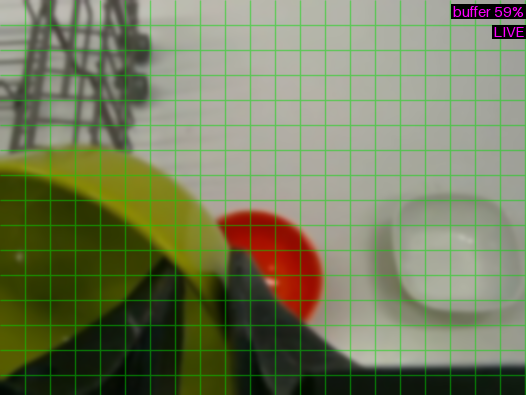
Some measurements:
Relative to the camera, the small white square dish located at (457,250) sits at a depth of 49.9 centimeters.
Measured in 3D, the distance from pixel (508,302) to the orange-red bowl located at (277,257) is 18.3 centimeters.
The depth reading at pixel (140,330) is 9.1 centimeters.
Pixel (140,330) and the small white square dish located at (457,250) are 45.1 centimeters apart.
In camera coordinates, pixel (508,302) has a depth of 44.5 centimeters.
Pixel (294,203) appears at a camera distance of 52.7 centimeters.
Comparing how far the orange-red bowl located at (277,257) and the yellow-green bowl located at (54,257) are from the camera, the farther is the orange-red bowl.
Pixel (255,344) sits 8.5 centimeters from the camera.
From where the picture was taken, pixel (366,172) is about 54.1 centimeters away.
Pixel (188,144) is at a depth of 55.2 centimeters.
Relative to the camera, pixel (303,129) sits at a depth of 56.1 centimeters.
